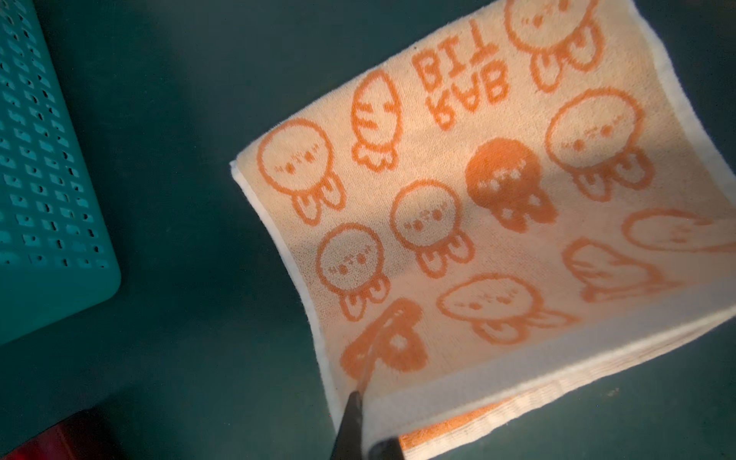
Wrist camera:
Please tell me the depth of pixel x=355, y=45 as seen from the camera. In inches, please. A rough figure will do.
~7in
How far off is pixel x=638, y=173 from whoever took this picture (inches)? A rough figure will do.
~6in
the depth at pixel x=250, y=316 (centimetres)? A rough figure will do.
~19cm
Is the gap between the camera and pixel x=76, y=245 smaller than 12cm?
nope
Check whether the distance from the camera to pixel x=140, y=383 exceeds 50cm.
nope
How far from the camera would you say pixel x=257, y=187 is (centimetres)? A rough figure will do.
~18cm
